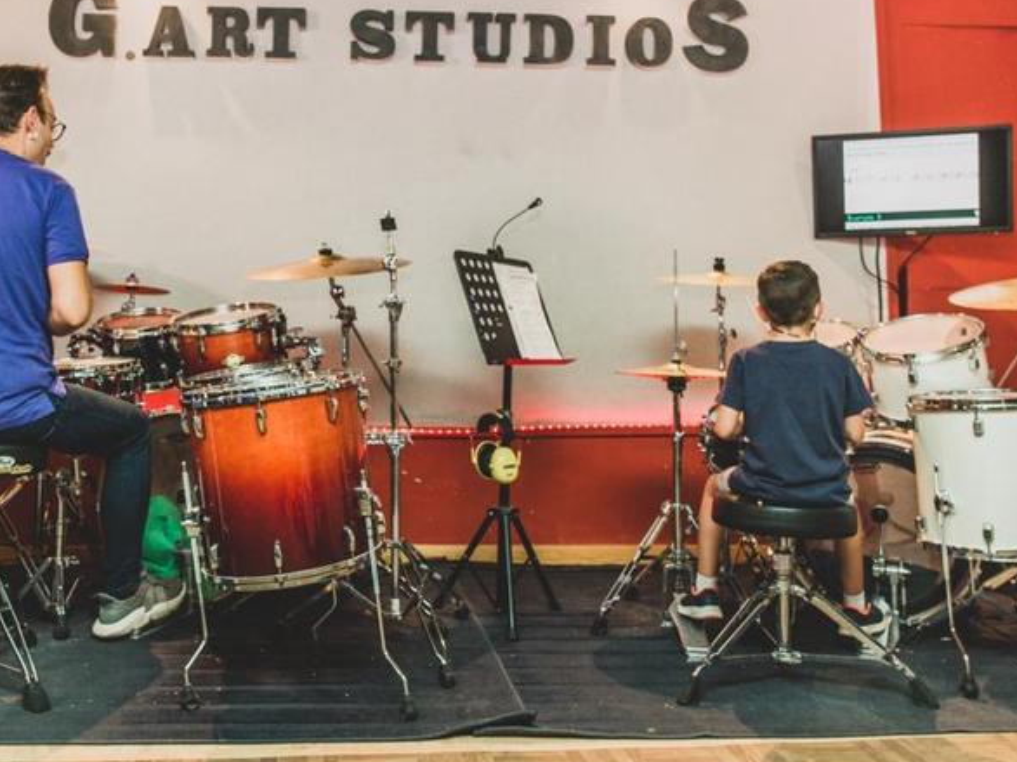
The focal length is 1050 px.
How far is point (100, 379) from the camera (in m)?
3.906
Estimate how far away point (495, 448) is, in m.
3.928
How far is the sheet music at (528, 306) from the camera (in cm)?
406.2
